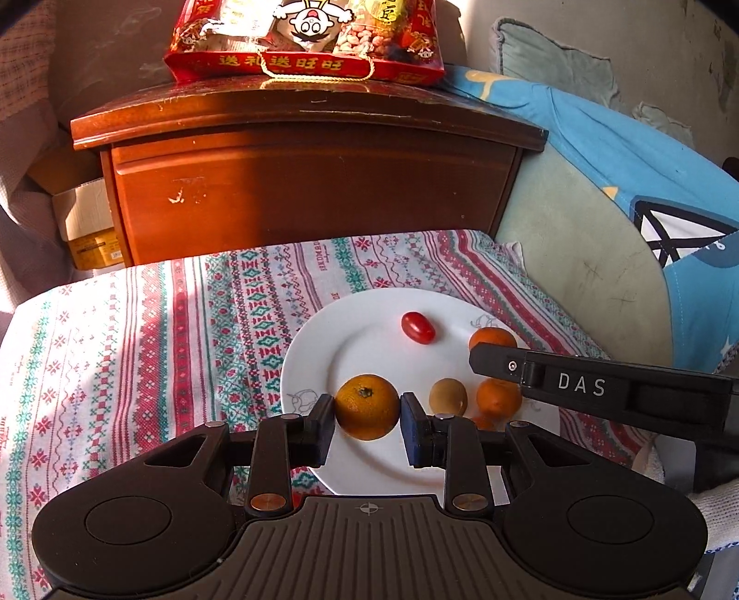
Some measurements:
<question>Locate a red snack bag and estimate the distance from the camera (cm).</question>
<answer>(304, 41), 34.7 cm</answer>
<question>Report the depth value at point (207, 293).</question>
<answer>28.2 cm.</answer>
<question>What is the depth value of the red cherry tomato?</question>
<answer>26.8 cm.</answer>
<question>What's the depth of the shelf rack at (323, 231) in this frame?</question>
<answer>I can't tell, because I don't see any shelf rack.</answer>
<question>Depth of the white plate at (369, 466) from the viewer?</question>
<answer>19.0 cm.</answer>
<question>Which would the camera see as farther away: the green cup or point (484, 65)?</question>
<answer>I don't see the green cup anywhere in the frame.</answer>
